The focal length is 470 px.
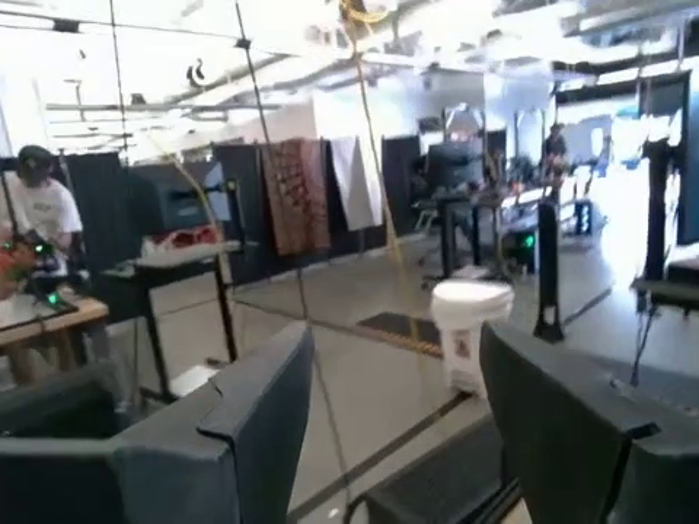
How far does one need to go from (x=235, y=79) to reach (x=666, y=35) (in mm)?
4358

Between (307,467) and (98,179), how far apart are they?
2.348m

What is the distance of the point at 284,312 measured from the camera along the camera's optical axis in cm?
486.6

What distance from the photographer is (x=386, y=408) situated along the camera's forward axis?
289.7 cm

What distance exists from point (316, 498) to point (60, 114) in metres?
4.156

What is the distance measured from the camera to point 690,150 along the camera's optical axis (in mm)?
1093

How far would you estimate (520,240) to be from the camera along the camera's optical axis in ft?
15.627

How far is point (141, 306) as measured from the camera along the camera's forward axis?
2.878 m

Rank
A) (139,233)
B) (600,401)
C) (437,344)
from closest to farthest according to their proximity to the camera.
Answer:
1. (600,401)
2. (139,233)
3. (437,344)

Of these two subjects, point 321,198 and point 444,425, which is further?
point 321,198

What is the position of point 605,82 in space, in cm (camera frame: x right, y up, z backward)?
(268.6, 188.9, -488.5)

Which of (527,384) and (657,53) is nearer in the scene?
(527,384)

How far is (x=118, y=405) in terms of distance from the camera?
2.278m

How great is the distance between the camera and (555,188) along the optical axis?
4.760 metres

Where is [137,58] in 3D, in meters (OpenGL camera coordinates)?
(-2.121, 2.034, -4.760)

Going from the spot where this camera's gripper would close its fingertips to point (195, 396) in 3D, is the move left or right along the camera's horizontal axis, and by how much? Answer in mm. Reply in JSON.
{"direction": "left", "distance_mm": 35}

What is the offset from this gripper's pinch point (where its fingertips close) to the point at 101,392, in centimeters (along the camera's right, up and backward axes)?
(-123.1, -62.1, -221.3)

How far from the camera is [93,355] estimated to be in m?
2.463

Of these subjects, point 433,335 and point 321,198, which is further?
point 321,198

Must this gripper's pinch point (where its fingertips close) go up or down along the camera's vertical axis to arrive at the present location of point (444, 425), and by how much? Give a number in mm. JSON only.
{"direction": "down", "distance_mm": 905}

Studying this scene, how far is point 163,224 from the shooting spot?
3.133m

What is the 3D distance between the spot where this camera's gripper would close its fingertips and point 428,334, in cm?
398.5

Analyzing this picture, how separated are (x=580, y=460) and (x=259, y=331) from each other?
14.589 ft

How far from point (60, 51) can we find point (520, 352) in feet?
17.356

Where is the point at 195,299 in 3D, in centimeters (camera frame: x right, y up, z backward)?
(-161.6, -39.3, -499.9)

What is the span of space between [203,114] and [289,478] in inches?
209.44

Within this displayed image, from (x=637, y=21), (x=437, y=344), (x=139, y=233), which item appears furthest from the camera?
(x=637, y=21)
